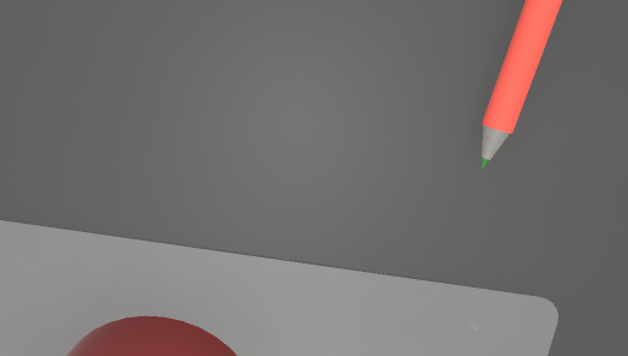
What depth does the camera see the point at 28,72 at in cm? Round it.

17cm from the camera.

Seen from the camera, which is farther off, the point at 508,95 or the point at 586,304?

The point at 586,304 is farther.

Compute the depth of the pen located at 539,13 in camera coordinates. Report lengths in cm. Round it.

14cm from the camera.

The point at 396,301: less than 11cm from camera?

No

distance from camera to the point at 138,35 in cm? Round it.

The camera is 16cm from the point at 138,35.

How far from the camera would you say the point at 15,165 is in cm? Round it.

I'd say 18cm.

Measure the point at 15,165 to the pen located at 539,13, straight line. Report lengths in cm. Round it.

My estimate is 19cm.

